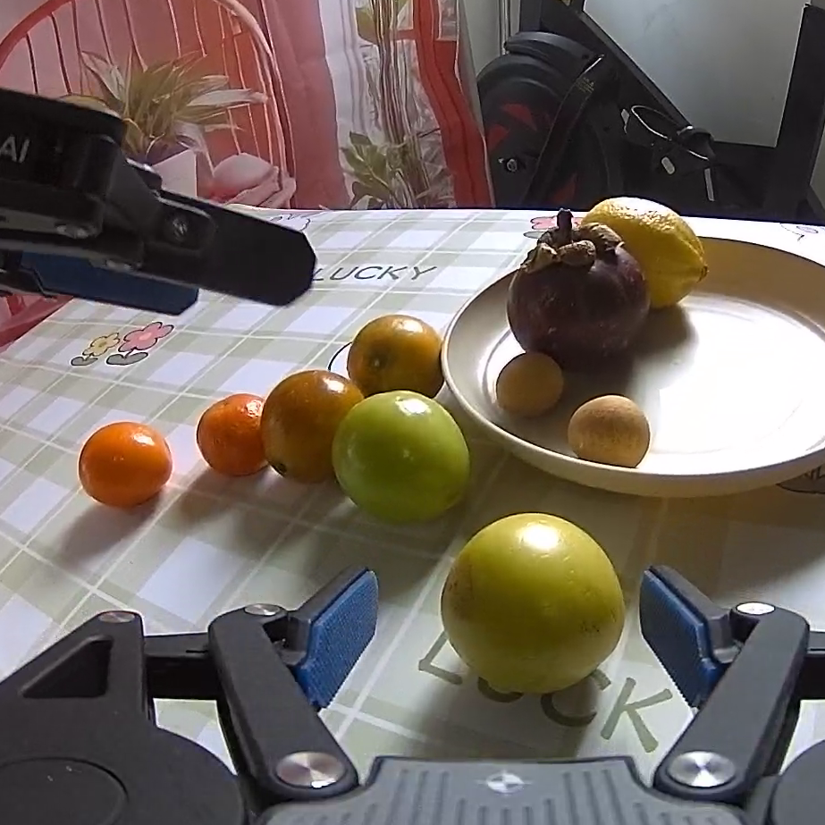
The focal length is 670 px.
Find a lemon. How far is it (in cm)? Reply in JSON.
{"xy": [658, 254], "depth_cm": 29.4}
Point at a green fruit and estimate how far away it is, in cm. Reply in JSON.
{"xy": [400, 457], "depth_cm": 21.3}
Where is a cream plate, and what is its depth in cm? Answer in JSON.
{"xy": [761, 379], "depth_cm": 26.5}
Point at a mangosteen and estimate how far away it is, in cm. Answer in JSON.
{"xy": [577, 307], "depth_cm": 25.7}
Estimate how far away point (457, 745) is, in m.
0.161
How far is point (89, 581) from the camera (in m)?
0.225
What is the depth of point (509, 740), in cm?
16.0
